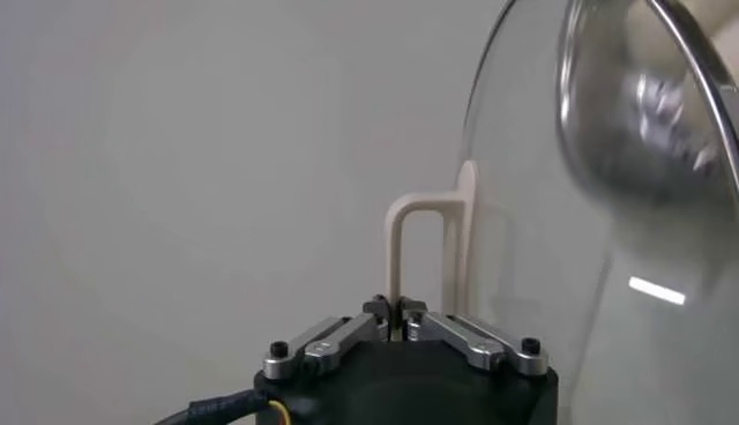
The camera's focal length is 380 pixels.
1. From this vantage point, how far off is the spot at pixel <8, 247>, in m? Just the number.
0.661
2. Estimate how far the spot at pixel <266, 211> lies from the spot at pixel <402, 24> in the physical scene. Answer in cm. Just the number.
33.6
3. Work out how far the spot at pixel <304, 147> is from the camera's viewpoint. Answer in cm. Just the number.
56.7
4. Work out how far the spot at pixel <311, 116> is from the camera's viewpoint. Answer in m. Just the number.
0.558
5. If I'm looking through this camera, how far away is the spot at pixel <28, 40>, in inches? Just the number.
23.6
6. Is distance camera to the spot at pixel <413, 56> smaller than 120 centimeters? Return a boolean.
True
